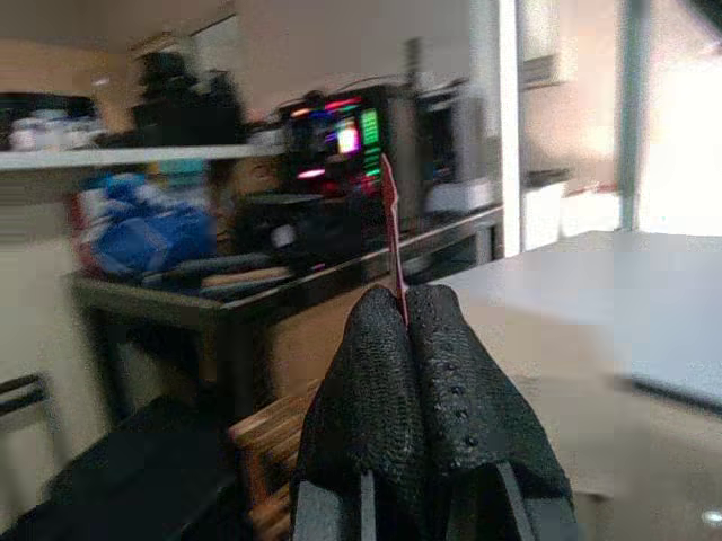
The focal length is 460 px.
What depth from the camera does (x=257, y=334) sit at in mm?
849

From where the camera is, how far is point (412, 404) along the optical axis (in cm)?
6.3

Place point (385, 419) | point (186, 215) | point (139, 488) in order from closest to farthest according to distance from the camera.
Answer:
point (385, 419) → point (139, 488) → point (186, 215)

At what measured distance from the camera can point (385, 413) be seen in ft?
0.202

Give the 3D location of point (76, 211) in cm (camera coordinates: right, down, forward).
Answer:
(-68.4, -13.8, 107.4)

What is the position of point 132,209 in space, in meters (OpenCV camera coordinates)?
(-0.520, -0.135, 1.019)

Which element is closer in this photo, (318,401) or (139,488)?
(318,401)

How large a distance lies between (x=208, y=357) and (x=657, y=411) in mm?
735

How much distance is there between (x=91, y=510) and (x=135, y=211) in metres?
0.611

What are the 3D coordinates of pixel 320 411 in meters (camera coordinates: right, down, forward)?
(-0.006, 0.021, 0.066)

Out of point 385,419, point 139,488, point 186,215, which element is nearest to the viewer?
point 385,419

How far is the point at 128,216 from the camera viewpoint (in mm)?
1011

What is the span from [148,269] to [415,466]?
104.1 cm

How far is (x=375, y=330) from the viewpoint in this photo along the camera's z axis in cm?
7.6

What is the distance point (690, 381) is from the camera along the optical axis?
1.158 feet

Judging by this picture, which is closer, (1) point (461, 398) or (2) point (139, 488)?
(1) point (461, 398)

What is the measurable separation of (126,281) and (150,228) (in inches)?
4.92

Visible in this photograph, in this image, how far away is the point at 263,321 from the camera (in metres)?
0.851

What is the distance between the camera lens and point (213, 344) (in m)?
0.833

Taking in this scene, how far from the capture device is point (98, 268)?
1.029m

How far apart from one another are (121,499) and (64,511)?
0.112 meters

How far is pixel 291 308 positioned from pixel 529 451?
0.843 metres
